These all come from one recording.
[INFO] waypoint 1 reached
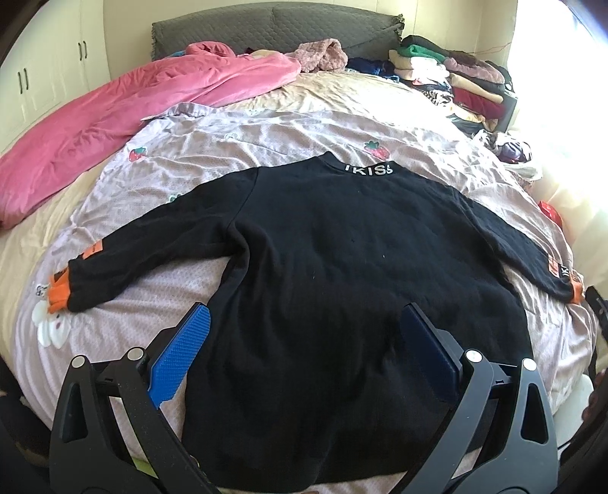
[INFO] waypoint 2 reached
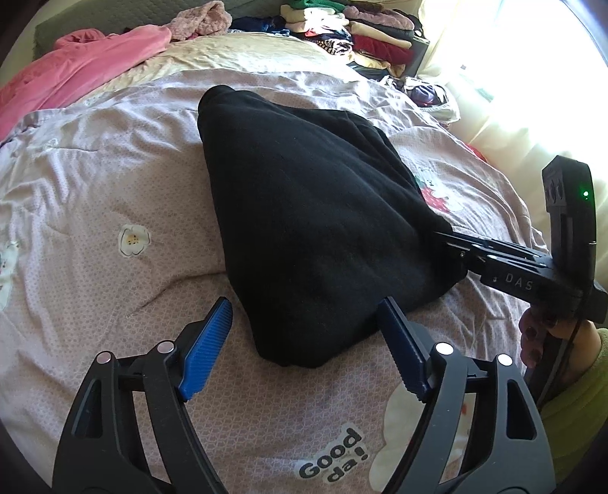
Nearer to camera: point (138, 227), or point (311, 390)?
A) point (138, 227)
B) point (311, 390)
B
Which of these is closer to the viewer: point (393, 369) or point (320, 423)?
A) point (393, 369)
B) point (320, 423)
B
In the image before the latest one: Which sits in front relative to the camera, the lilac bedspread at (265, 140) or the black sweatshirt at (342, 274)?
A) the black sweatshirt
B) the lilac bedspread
A
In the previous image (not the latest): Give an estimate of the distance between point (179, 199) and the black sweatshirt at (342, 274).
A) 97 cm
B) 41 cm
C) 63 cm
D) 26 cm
D
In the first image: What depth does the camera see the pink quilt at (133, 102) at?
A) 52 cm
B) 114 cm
A
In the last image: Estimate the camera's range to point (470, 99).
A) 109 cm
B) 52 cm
A
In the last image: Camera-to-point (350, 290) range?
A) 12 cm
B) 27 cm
A
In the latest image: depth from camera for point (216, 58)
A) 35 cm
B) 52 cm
B
